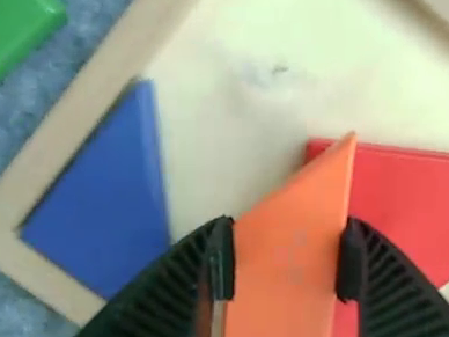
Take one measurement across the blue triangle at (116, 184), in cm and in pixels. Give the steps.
Actual span ≈ 2.6 cm
Edge pixels: (77, 154), (167, 224)
Apparent span = √((167 − 77)² + (224 − 154)²) = 114 px
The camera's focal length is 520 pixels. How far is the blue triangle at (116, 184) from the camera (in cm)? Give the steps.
Depth = focal length × actual span ÷ apparent span = 520 × 2.6 ÷ 114 = 11.9 cm
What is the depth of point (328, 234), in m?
0.113
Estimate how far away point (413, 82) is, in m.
0.124
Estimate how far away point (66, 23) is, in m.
0.122
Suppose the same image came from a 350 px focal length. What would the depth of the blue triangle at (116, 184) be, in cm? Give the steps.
Depth = focal length × actual span ÷ apparent span = 350 × 2.6 ÷ 114 = 8.0 cm
